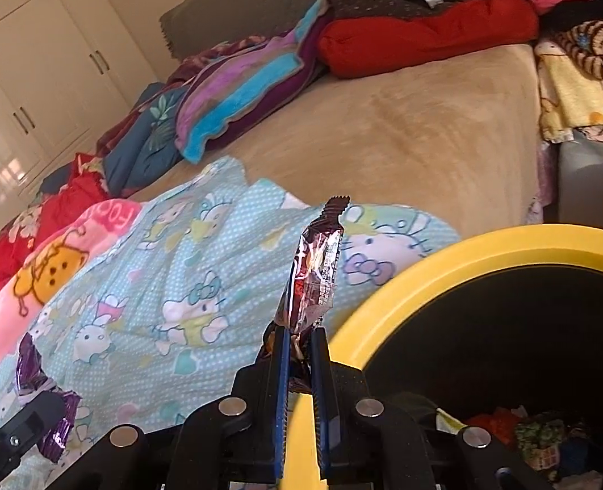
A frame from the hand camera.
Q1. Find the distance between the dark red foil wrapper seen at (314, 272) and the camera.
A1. 0.128 m

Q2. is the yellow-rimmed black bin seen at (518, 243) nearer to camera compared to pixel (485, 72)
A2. Yep

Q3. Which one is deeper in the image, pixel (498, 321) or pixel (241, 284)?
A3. Pixel (241, 284)

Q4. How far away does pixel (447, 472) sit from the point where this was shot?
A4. 0.062 m

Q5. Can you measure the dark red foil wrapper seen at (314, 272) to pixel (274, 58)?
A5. 0.805 m

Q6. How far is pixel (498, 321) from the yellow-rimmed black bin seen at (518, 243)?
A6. 0.060 m

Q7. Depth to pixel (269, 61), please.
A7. 0.769 m

